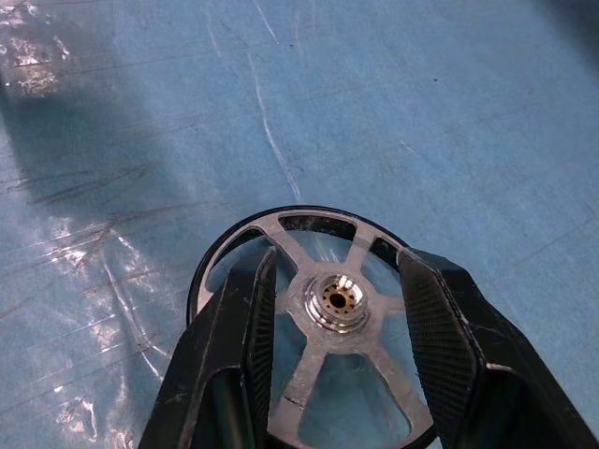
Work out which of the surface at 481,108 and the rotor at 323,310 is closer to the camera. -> The rotor at 323,310
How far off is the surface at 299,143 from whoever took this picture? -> Approximately 16.6cm
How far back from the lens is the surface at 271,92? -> Approximately 17.4cm
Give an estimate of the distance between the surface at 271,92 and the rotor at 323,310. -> Approximately 11.1cm
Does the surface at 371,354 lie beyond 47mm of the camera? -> Yes
